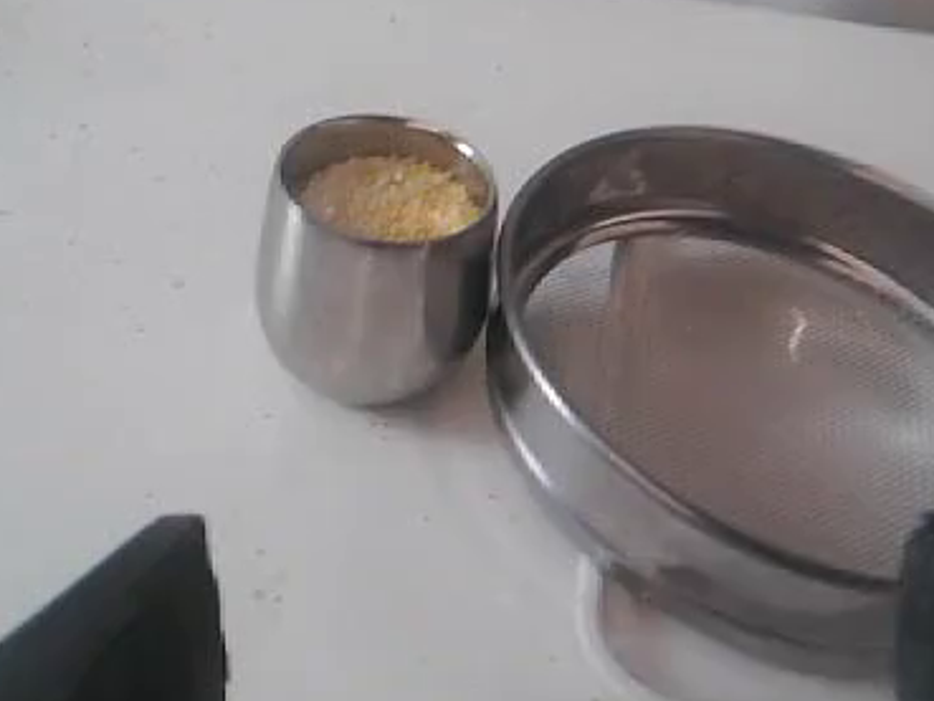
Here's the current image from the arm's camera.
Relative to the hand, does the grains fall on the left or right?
Left.
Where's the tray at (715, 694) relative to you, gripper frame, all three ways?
45 mm to the right; 160 mm down; 183 mm forward.
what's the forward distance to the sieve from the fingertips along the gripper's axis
180 mm.
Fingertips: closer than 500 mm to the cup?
Yes.
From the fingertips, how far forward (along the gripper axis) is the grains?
286 mm.
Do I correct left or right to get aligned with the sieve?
Right.
